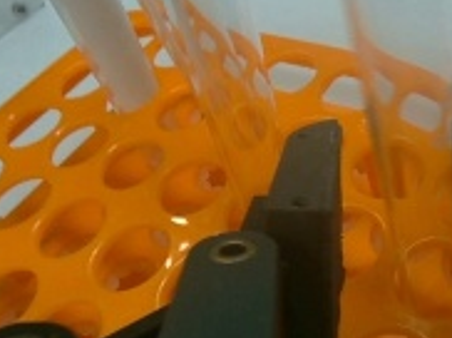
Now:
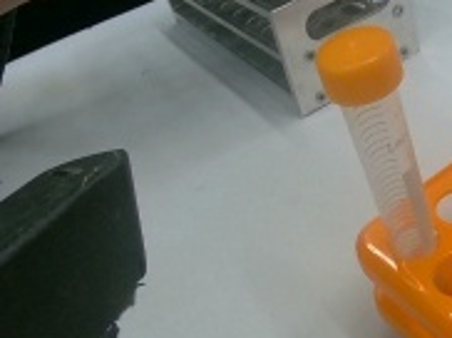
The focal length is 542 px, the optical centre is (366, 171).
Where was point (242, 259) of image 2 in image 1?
out of view
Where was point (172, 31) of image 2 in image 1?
out of view
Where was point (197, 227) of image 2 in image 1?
out of view
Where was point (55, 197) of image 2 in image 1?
on the gripper
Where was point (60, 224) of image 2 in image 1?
on the gripper
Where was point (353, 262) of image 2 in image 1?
out of view
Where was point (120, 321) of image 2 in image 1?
out of view
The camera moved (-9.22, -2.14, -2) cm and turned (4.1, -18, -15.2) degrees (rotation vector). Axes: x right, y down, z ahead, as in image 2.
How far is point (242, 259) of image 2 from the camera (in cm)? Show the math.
Match in image 1: out of view, so can't triangulate
Depth by eye ≈ 26.9 cm
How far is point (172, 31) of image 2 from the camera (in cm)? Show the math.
Match in image 1: out of view, so can't triangulate
Depth by eye ≈ 49.5 cm
